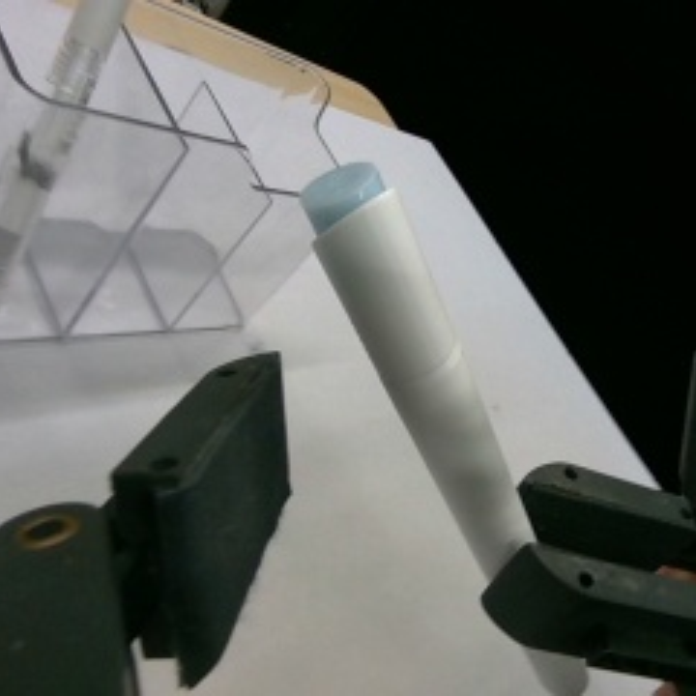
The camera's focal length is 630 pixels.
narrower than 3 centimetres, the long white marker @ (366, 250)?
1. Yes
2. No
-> 1
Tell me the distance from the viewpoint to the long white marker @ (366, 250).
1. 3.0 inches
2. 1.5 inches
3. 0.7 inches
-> 1
